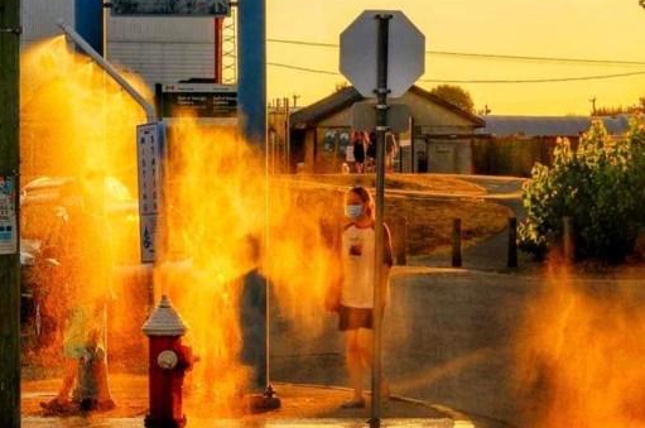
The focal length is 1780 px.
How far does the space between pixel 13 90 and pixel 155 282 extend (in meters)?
2.61

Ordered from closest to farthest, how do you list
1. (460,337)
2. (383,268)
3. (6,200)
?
1. (6,200)
2. (383,268)
3. (460,337)

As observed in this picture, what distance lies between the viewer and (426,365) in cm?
1797

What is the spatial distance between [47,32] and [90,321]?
1748 inches

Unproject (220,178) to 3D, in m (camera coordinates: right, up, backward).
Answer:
(-0.83, 0.29, -14.61)

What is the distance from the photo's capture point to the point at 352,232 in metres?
14.6

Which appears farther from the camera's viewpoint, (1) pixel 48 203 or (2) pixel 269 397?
(1) pixel 48 203

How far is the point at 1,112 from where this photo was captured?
1056 centimetres

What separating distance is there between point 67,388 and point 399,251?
18.0m

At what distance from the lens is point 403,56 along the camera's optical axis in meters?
12.7

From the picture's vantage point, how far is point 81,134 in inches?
591

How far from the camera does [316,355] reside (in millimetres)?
19244

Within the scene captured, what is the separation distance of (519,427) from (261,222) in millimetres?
2624

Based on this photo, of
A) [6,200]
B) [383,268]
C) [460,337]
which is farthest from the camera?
[460,337]

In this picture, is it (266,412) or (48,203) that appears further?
(48,203)

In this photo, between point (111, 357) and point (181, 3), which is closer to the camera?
point (181, 3)

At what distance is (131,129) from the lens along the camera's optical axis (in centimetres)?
2092

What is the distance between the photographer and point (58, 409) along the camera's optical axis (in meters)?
13.3

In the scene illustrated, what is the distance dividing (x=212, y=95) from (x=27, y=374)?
4.01 meters

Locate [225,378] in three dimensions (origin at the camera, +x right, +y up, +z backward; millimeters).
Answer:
(-791, -1339, -14695)

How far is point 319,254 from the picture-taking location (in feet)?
124

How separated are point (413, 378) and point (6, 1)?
7560 millimetres

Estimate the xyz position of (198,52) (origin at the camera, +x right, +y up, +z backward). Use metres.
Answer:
(-3.49, 4.56, -50.45)
